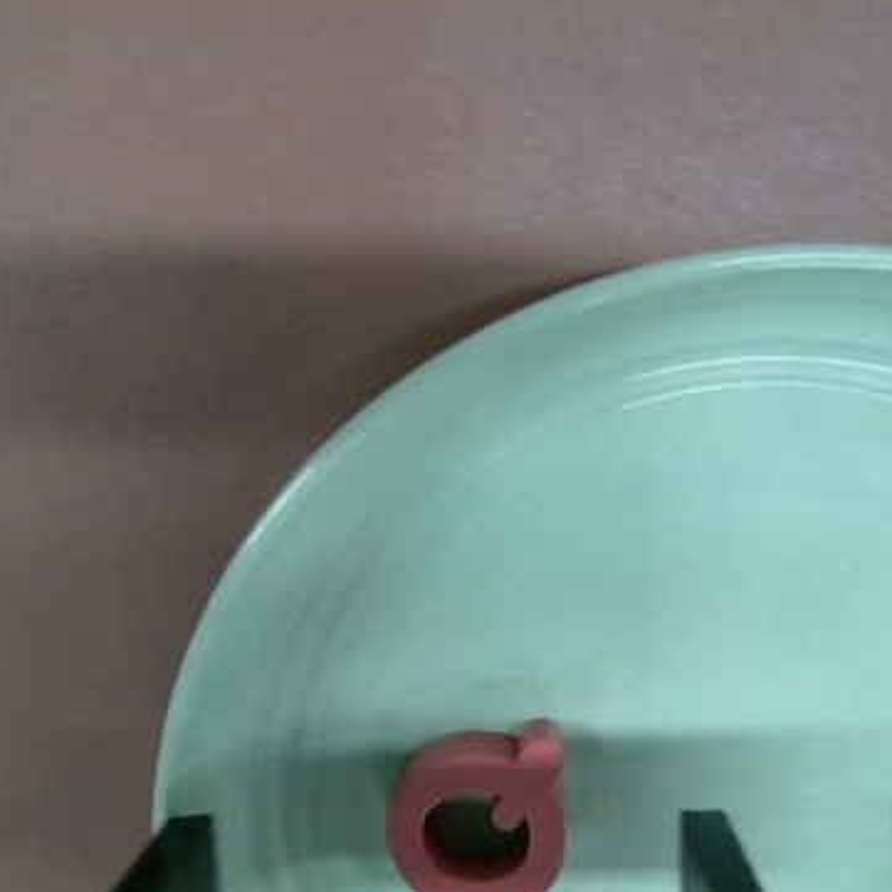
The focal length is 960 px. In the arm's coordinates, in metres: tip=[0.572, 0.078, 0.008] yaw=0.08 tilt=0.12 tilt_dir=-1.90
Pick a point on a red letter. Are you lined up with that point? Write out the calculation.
Red letter: pixel (480, 819)
Where the gripper would land: (446, 843)
Offset right in the image ≈ 0.005 m
Offset up in the image ≈ 0.002 m
Image right, in the arm's axes = (cos(yaw), sin(yaw)) = (cos(0.08), sin(0.08)) = (0.997, 0.080)
Image up, in the arm's axes = (-sin(yaw), cos(yaw)) = (-0.080, 0.997)
Move = offset right × image right + offset up × image up = 0.005 × (0.997, 0.080) + 0.002 × (-0.080, 0.997) = (0.005, 0.002) m
New position = tip + move = (0.572, 0.078) + (0.005, 0.002) = (0.577, 0.080) m
Distance to move = √(0.005² + 0.002²) = 0.005 m
Lined up (within 0.02 m)? 0.005 < 0.02, so yes
